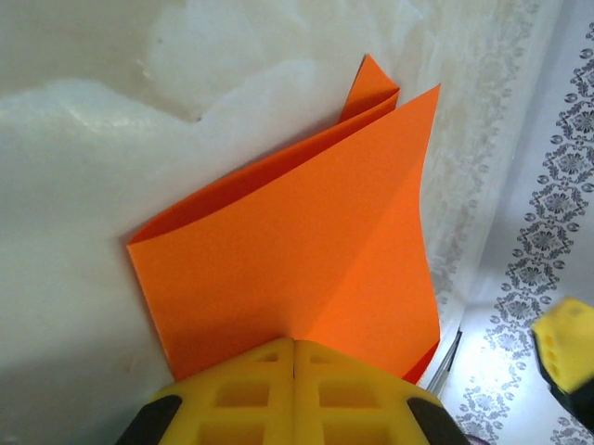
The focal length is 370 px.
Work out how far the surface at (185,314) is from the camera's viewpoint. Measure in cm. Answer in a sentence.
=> Looking through the camera, the surface at (185,314) is about 6.4cm away.
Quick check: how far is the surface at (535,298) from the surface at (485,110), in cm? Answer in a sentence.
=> The Euclidean distance from the surface at (535,298) to the surface at (485,110) measures 45.4cm.
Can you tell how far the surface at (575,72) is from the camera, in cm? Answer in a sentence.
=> Relative to the camera, the surface at (575,72) sits at a depth of 50.9cm.
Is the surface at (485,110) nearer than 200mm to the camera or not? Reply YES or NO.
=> NO
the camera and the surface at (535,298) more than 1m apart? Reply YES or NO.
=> NO
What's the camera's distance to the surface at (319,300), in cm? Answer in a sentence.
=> The surface at (319,300) is at a depth of 9.8cm.
